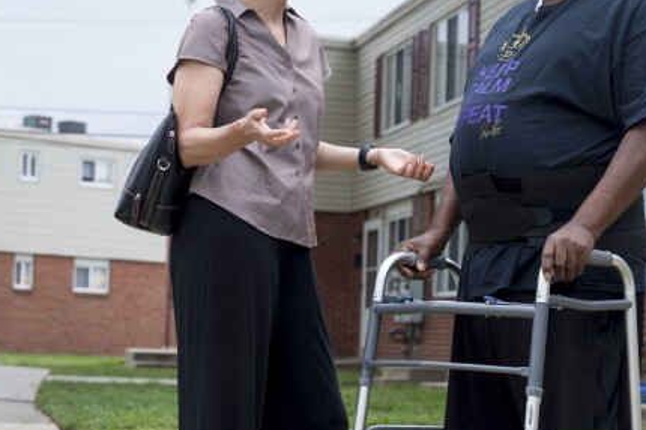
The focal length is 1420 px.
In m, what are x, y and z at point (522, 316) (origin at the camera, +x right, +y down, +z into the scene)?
(0.43, 0.22, 3.07)

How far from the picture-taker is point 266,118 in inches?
140

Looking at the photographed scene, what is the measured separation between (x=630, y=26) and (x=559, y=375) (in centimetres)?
80

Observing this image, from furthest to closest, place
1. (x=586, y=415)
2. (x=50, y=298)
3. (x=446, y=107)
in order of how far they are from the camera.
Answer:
1. (x=50, y=298)
2. (x=446, y=107)
3. (x=586, y=415)

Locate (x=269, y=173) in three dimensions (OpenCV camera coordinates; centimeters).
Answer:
(-14, -10, 361)

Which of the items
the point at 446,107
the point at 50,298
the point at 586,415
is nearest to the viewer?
the point at 586,415

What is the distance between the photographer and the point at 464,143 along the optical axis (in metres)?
3.45

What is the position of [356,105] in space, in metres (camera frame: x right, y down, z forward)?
(0.58, -1.88, 24.67)

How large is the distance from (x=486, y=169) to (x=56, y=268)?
1379 inches

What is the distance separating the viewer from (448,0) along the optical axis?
20.5 meters

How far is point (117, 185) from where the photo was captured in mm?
39457

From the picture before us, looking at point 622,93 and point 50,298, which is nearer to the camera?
point 622,93

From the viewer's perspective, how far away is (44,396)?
13.0m

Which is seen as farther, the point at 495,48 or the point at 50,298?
the point at 50,298

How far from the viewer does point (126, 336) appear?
38.2 m

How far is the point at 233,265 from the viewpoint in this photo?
140 inches

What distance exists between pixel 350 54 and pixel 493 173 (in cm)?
2170

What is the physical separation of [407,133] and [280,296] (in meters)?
18.2

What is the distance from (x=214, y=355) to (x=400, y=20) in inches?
763

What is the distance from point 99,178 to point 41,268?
3.24 meters

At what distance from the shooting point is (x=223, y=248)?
11.7 feet

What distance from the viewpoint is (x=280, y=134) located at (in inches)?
128

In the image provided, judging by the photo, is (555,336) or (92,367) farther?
(92,367)
